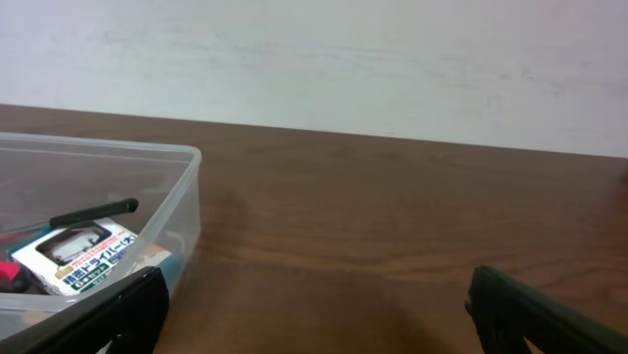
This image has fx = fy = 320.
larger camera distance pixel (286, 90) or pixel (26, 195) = pixel (286, 90)
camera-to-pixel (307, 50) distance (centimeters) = 53
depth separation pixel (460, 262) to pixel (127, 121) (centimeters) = 25
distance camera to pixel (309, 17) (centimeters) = 50
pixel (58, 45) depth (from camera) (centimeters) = 56
